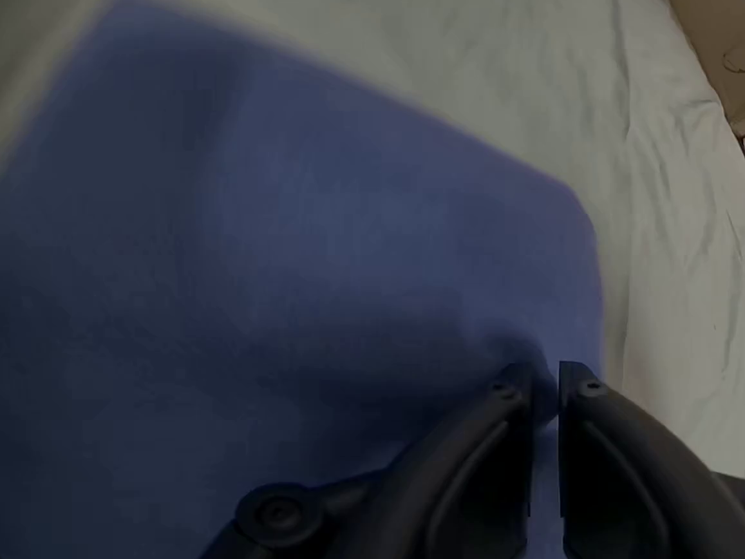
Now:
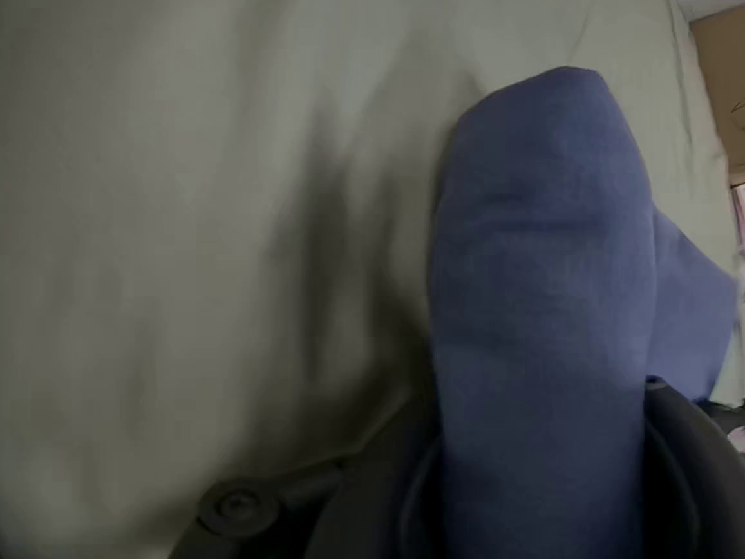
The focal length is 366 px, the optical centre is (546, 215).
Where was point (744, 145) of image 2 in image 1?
[741, 88]
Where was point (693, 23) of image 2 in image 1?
out of view
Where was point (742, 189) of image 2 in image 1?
out of view
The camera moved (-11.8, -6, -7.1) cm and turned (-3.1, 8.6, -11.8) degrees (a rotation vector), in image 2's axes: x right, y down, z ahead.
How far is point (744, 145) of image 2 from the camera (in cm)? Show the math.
Same point in image 1: (741, 88)
Lens distortion: too large to triangulate
Depth by eye ≈ 80.3 cm
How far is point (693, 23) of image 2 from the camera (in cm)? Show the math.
Same point in image 1: out of view, so can't triangulate
Depth by eye ≈ 104.0 cm
